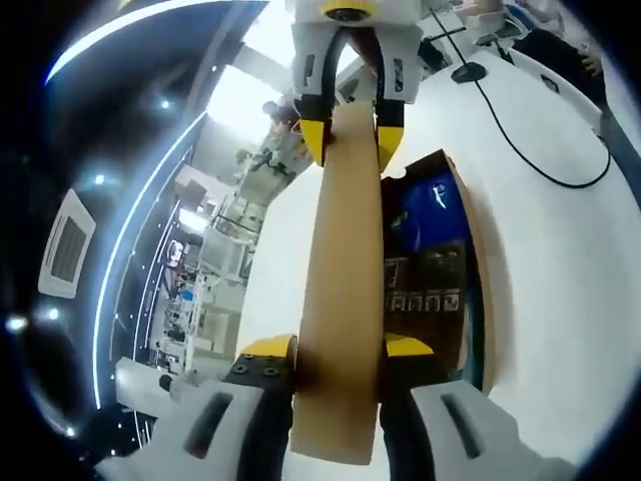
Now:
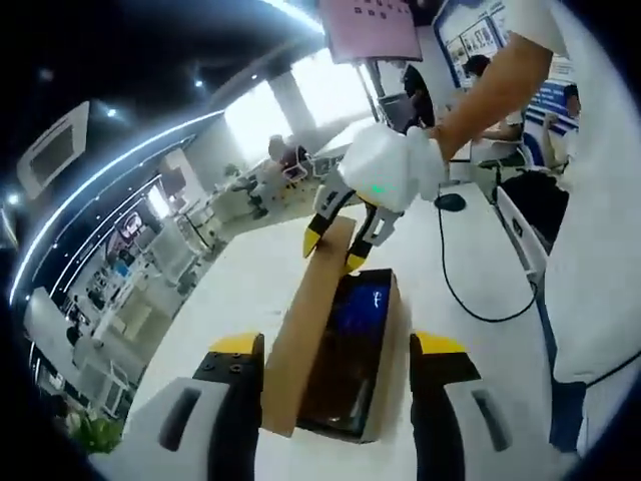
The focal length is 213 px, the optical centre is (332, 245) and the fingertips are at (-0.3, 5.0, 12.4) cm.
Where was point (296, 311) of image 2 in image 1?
[328, 236]
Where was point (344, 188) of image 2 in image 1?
[318, 42]
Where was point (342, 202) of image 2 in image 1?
[327, 62]
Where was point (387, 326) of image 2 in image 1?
[470, 224]
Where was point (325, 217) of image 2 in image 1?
[315, 94]
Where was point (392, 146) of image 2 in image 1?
out of view
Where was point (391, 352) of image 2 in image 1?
[484, 260]
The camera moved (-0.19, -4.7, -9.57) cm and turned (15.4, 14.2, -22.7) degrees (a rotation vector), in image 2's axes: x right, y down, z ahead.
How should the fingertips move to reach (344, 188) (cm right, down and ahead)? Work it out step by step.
Match in image 1: (318, 42)
Lens distortion: too large to triangulate
Estimated depth ≈ 22.9 cm
Right of the camera ≈ 1.3 cm
Down from the camera ≈ -6.3 cm
From the fingertips = (right, down, depth) - fingertips = (1.3, -6.3, 22.9) - (-0.3, 5.0, 12.4) = (1.6, -11.3, 10.5) cm
Between the fingers? no
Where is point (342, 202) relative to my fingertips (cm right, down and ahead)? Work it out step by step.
Match in image 1: (327, 62)
Lens distortion: too large to triangulate
Estimated depth ≈ 24.4 cm
Right of the camera = (x - centre x) × depth / focal length = (342 - 332) × 24.4 / 213 = 1.1 cm
Down from the camera = (y - centre y) × depth / focal length = (202 - 245) × 24.4 / 213 = -4.9 cm
From the fingertips = (right, down, depth) - fingertips = (1.1, -4.9, 24.4) - (-0.3, 5.0, 12.4) = (1.4, -9.9, 12.0) cm
Between the fingers? no
